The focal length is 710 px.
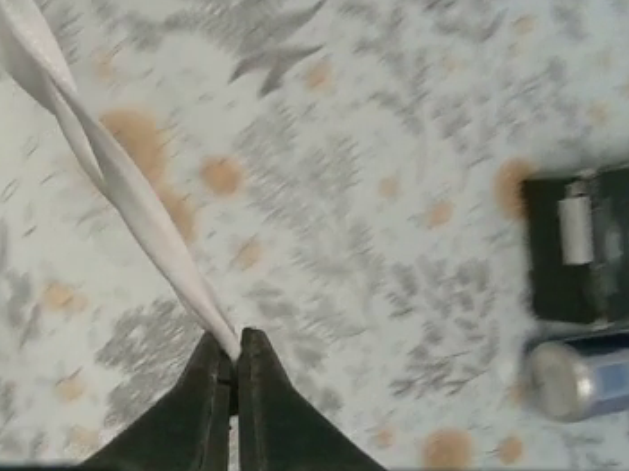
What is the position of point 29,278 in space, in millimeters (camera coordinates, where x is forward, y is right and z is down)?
(328, -138, 21)

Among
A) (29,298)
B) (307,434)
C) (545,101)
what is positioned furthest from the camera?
(545,101)

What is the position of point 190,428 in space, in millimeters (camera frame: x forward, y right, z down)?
(88, -16, 25)

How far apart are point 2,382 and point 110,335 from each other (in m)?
0.056

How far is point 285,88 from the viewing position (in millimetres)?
394

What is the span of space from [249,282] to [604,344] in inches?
9.54

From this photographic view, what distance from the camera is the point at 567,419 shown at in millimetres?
458

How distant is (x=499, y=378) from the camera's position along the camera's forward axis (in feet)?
1.566

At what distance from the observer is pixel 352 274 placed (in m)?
0.419

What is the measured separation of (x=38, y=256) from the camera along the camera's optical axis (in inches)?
12.99

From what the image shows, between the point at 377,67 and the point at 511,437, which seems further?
the point at 511,437

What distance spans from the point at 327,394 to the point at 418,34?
0.223 meters

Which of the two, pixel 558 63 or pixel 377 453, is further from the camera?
pixel 558 63

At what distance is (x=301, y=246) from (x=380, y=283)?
0.059 metres

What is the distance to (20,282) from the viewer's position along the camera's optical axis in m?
0.326

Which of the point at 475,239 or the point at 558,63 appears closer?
the point at 475,239

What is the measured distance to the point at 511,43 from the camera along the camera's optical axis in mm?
475

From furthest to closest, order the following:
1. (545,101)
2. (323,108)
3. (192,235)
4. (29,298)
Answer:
(545,101) → (323,108) → (192,235) → (29,298)

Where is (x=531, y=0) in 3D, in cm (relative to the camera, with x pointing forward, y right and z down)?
(48.2, 14.2, -15.5)

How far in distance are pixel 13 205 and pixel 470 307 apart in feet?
0.940

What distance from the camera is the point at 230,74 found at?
14.87 inches

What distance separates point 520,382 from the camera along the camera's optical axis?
486mm

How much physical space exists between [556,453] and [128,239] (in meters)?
0.340
